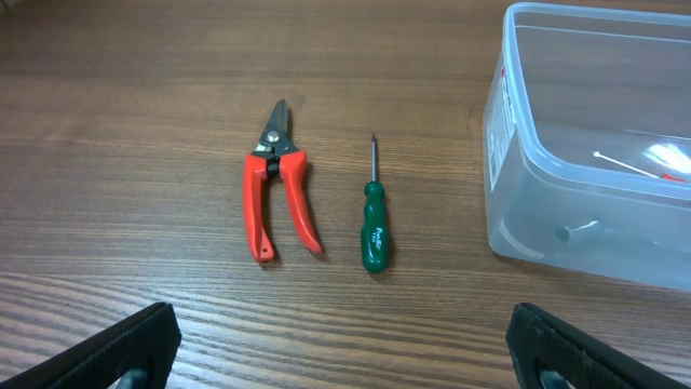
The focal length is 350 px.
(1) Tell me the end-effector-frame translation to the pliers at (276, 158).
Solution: 5.6 centimeters left, 2.7 centimeters down, 20.1 centimeters forward.
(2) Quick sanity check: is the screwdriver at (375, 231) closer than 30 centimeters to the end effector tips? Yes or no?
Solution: Yes.
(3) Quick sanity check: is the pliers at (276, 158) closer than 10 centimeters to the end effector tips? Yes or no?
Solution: No.
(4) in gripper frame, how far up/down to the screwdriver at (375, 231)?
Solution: 5.2 centimeters down.
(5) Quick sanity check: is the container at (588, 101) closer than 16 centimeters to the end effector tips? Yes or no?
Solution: No.
